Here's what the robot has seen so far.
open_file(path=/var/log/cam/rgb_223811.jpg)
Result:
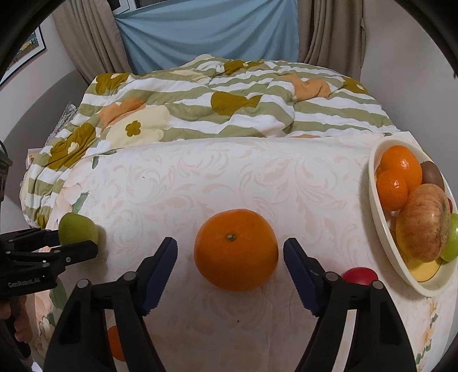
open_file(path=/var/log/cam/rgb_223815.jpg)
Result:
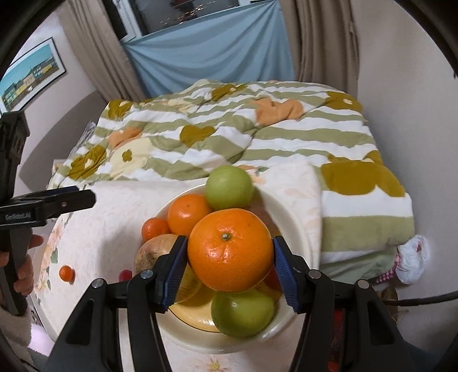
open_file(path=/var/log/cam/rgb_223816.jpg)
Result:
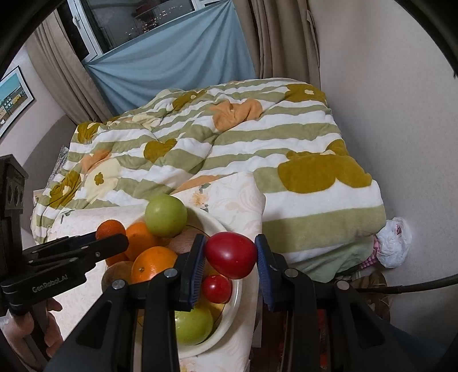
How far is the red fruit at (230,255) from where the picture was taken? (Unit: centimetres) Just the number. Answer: 10
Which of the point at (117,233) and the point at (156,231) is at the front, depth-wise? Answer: point at (117,233)
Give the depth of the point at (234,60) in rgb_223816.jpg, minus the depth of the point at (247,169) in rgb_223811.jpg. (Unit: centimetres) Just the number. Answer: 84
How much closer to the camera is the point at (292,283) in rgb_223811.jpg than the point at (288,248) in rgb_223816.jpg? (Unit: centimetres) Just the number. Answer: 22
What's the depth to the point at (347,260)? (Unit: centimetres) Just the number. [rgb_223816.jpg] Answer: 39
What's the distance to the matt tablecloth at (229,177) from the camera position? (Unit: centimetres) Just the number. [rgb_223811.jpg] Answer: 18
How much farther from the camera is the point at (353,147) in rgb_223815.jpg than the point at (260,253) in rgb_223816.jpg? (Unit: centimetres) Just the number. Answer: 37
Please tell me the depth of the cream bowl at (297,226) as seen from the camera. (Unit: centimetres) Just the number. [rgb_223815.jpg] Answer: 17
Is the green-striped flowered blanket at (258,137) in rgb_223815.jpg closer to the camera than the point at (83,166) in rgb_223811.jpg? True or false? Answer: false
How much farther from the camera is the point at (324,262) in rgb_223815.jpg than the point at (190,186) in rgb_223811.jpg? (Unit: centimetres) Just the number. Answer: 15
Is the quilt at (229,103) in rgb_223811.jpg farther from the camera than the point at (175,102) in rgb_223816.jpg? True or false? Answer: false
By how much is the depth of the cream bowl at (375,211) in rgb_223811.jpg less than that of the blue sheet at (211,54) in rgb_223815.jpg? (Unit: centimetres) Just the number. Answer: 91
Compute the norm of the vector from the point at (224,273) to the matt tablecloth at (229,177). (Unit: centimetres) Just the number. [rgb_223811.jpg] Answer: 10
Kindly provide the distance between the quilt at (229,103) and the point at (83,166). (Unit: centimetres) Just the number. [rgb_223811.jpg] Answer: 46
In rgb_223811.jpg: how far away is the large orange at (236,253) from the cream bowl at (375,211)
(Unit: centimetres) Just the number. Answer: 12
